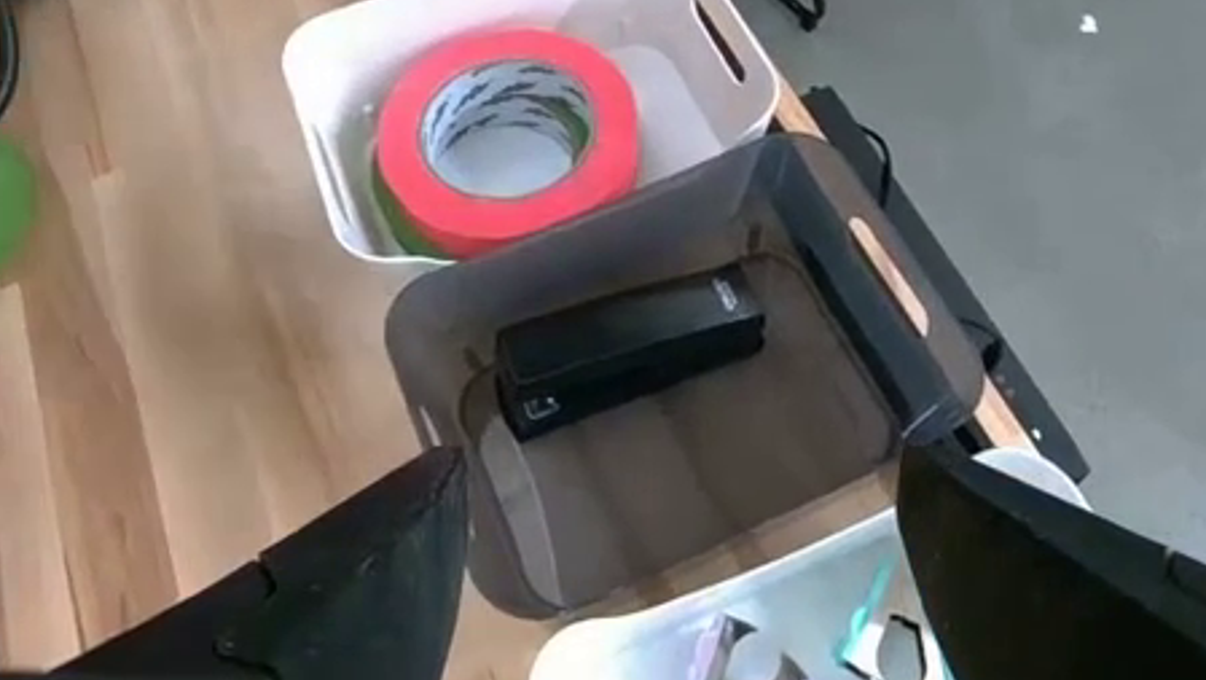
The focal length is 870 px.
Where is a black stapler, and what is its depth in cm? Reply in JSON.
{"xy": [627, 356], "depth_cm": 36.1}
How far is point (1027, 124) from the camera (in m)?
1.515
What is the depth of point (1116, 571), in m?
0.071
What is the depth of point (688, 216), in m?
0.387
